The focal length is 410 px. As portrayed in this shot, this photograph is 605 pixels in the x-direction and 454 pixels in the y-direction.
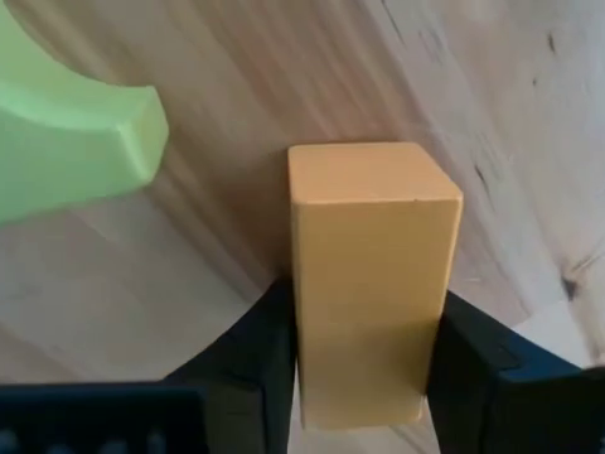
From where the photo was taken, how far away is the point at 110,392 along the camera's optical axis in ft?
0.117

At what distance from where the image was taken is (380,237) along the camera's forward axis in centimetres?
7.1

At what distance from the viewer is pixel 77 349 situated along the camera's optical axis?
0.364 ft

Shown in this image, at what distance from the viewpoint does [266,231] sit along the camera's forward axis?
103 millimetres

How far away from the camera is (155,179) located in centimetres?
9.2

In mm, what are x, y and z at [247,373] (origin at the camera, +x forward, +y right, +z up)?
(61, -8, -22)

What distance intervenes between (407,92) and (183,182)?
0.055 m

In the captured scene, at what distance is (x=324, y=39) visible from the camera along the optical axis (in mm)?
84

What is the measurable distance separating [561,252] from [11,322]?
0.508 feet

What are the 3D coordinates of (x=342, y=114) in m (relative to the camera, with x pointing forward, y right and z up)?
(0.092, 0.009, 0.025)

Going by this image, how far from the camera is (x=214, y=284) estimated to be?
10.8 centimetres

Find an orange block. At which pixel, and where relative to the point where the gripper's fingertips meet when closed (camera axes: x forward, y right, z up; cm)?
(369, 273), offset (-3.4, -0.2, 1.1)

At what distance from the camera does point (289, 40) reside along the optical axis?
0.272 feet

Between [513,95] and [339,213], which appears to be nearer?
[339,213]

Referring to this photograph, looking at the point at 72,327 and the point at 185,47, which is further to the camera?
the point at 72,327

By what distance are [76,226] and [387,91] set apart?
7.7 cm

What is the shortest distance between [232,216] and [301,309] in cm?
3.2

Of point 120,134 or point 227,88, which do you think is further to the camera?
point 227,88
